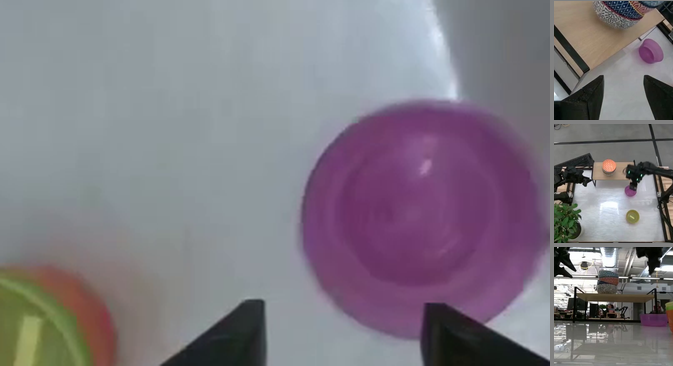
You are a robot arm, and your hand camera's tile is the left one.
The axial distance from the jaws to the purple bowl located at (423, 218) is 197 mm.
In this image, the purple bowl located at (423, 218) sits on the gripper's right.
